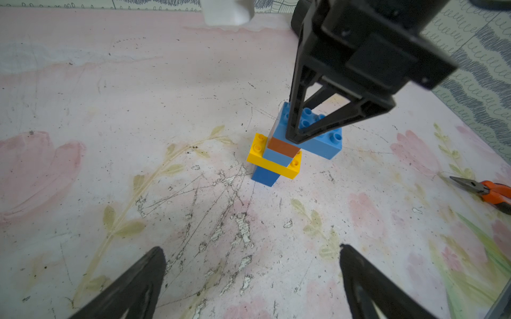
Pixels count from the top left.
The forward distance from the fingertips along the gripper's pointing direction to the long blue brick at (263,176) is 145 mm.
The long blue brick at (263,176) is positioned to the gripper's right.
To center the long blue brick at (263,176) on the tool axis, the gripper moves 16 mm to the right and 48 mm down.
